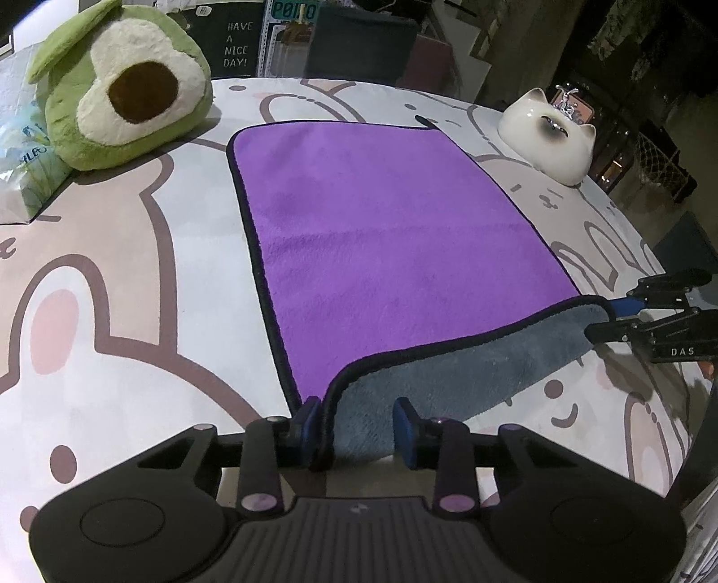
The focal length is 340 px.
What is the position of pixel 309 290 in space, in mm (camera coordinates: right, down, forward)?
(-30, -23, 203)

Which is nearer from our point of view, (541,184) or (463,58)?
(541,184)

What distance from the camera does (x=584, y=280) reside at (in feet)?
1.026

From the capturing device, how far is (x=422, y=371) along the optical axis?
0.575ft

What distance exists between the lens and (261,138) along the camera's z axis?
28.7 centimetres

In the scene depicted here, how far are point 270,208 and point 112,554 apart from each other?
0.778 ft

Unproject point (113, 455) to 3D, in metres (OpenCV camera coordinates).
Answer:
(-0.125, 0.066, 0.129)

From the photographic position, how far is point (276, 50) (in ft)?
4.424

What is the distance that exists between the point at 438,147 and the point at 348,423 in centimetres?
35.7

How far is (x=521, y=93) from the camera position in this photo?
218.3cm

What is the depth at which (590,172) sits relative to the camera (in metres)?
2.057

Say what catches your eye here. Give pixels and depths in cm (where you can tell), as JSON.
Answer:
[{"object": "plastic-wrapped pack", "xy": [23, 166]}, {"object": "white cat-shaped ceramic dish", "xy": [548, 135], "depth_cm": 40.4}, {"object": "green avocado plush", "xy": [121, 85], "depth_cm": 17.4}, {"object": "purple towel", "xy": [382, 233], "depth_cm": 24.8}]

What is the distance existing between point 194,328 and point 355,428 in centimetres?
10.7

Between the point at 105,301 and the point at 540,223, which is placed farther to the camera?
the point at 540,223

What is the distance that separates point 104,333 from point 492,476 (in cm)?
24.4

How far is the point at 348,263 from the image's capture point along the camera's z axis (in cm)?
22.3

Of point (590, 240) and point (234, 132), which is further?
point (590, 240)

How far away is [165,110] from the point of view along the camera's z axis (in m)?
0.220
